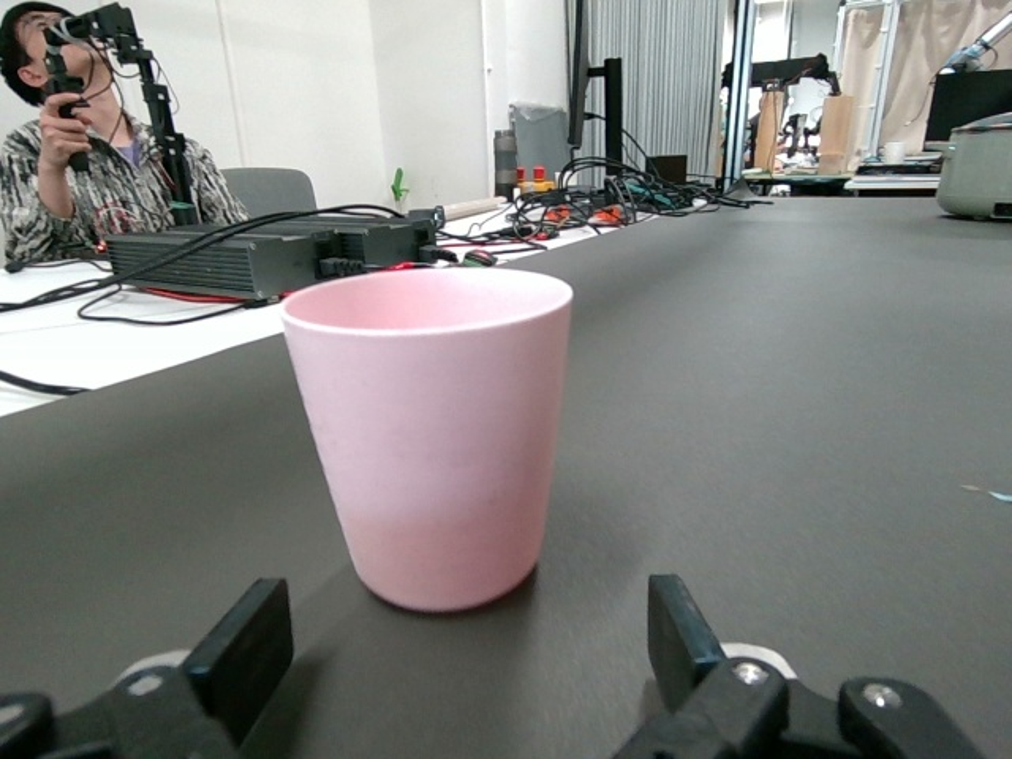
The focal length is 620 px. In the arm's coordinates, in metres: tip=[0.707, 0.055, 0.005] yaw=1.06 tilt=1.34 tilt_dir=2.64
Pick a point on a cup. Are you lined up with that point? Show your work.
Cup: at (429, 451)
Where the gripper would land if lowered straight down: (472, 618)
Error right in the image ≈ -0.005 m
Error up in the image ≈ -0.011 m (measured in the arm's xy plane; from this camera angle, the point appears above the landing spot)
Image right, in the arm's axes = (cos(yaw), sin(yaw)) = (cos(1.06), sin(1.06)) = (0.489, 0.872)
Image up, in the arm's axes = (-sin(yaw), cos(yaw)) = (-0.872, 0.489)
Move = error right · image right + error up · image up = -0.005 · (0.489, 0.872) + (-0.011) · (-0.872, 0.489) = (0.007, -0.010) m
Goal = tip + move = (0.707, 0.055) + (0.007, -0.010) = (0.714, 0.045) m
Distance to move = √(0.007² + (-0.010)²) = 0.012 m
Lined up (within 0.02 m)? 0.012 < 0.02, so yes
